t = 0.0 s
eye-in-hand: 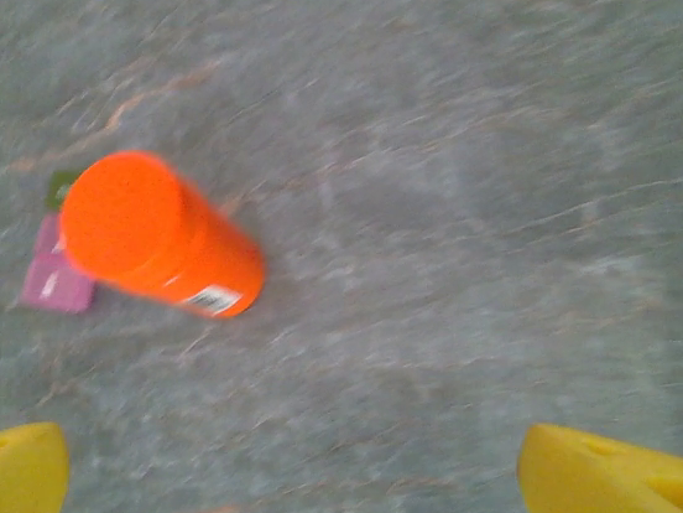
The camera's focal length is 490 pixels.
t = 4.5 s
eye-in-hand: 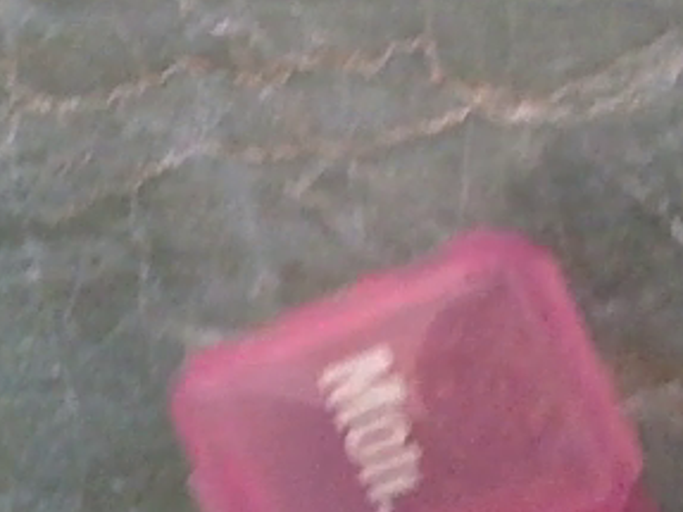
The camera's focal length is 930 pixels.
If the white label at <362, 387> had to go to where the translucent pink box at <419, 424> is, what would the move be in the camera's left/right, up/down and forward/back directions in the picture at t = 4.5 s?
right 0.005 m, down 0.003 m, back 0.001 m
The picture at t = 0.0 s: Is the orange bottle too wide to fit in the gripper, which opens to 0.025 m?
yes
